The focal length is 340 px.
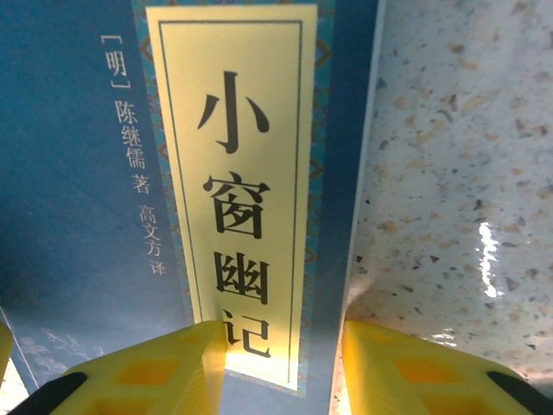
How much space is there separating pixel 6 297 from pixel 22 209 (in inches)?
1.74

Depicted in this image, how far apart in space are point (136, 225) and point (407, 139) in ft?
0.215

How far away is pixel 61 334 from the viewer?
0.387ft

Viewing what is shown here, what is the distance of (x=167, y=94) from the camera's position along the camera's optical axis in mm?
65

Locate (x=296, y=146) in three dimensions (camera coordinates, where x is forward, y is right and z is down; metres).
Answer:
(0.063, 0.004, -0.012)

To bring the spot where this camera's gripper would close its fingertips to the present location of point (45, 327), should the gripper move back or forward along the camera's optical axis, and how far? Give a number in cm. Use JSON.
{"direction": "forward", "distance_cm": 2.6}

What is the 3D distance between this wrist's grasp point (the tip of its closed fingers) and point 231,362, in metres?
0.019

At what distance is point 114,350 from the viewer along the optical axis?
113 mm

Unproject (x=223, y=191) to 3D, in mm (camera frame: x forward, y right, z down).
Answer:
(71, -11, -4)

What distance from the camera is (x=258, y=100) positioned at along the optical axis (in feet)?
0.198

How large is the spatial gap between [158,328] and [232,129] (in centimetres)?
6.8

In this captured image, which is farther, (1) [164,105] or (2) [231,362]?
(2) [231,362]

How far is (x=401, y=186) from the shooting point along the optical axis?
7.2 centimetres

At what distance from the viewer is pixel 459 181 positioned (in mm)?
68

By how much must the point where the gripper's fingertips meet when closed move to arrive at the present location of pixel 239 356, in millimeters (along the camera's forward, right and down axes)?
(3, -12, 7)

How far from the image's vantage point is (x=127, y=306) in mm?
100

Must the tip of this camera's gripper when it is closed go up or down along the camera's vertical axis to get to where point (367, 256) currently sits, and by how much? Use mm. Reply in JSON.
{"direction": "up", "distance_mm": 24}

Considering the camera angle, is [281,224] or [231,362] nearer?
[281,224]

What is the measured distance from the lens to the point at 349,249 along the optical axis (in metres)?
0.071

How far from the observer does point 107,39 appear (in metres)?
0.063

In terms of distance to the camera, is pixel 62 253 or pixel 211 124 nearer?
pixel 211 124

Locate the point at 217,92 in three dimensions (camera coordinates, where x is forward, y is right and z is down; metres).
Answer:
(0.062, -0.011, -0.022)

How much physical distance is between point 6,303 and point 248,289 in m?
0.097

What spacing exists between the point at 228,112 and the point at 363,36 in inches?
1.04
